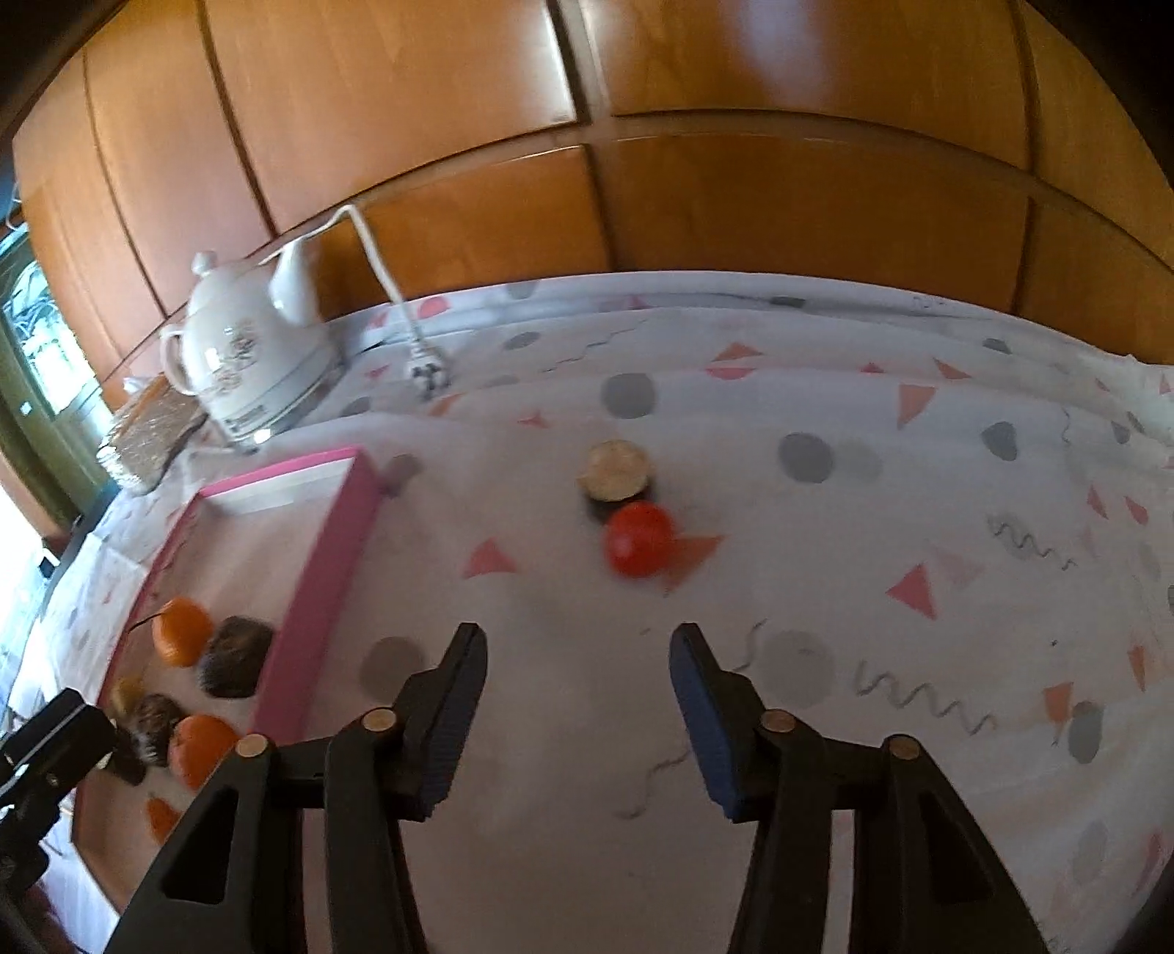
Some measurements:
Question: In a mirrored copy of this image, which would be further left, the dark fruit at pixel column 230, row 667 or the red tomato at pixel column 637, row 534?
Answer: The red tomato.

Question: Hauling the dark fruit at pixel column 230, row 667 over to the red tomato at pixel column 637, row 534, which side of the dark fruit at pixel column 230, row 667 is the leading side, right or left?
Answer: Right.

